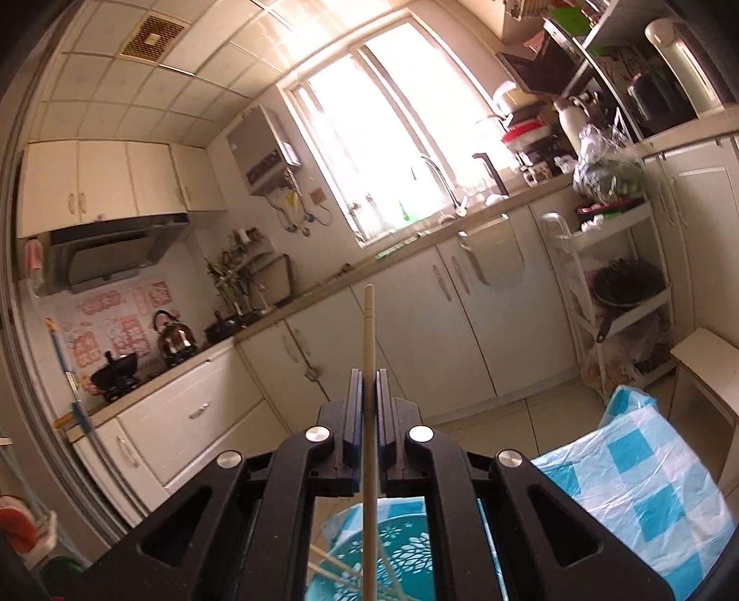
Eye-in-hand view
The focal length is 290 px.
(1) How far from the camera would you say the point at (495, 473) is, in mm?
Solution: Maybe 62 mm.
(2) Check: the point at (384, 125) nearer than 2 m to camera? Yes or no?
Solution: yes
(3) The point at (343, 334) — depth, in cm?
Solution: It's about 122.4 cm away.
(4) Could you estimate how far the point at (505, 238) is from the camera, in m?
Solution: About 0.837 m from the camera.
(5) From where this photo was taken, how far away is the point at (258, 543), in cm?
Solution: I'd say 3.8 cm.
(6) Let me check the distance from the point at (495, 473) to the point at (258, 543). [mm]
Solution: Approximately 60 mm.
